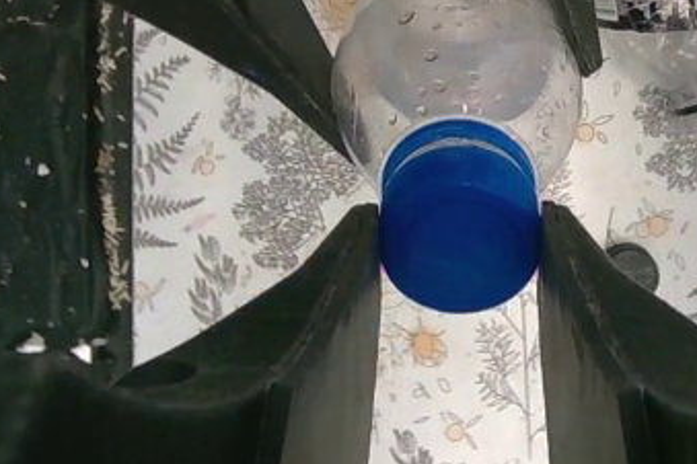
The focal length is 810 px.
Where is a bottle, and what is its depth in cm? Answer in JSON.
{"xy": [455, 66], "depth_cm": 17.0}
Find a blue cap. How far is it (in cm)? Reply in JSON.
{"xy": [459, 189], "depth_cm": 13.9}
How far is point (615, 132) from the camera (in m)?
0.413
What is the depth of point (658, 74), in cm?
37.6
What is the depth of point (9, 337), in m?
0.418
